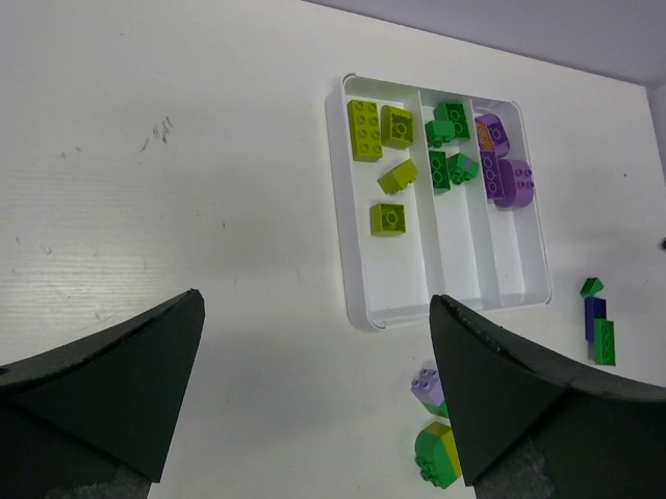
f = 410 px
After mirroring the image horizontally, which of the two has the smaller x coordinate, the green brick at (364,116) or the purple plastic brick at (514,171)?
the purple plastic brick
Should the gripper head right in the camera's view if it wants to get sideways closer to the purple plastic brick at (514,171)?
yes
